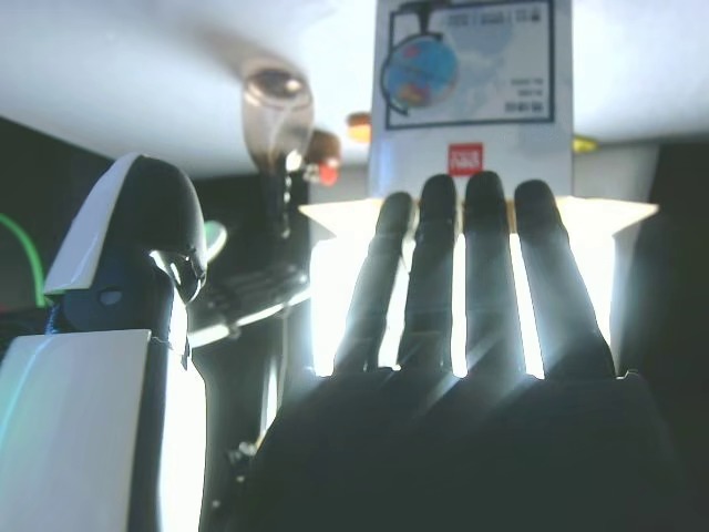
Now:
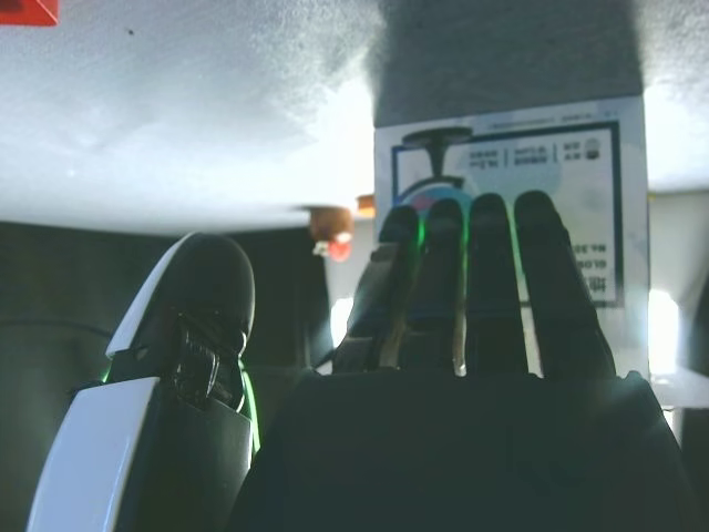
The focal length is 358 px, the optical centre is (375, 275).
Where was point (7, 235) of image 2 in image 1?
[25, 141]
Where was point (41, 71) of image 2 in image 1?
out of view
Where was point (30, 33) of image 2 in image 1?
out of view
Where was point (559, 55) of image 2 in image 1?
out of view
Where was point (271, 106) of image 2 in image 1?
out of view
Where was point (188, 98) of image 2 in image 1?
out of view
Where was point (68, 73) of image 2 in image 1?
out of view
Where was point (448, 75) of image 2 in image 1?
out of view
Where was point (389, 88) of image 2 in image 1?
out of view
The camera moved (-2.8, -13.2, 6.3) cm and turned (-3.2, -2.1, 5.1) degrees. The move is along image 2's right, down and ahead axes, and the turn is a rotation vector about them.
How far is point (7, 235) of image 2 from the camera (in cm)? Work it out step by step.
In image 1: (25, 141)
Lens distortion: too large to triangulate
Depth ~ 47.7 cm
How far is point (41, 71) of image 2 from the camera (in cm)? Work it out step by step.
In image 1: out of view, so can't triangulate
Depth ~ 13.4 cm
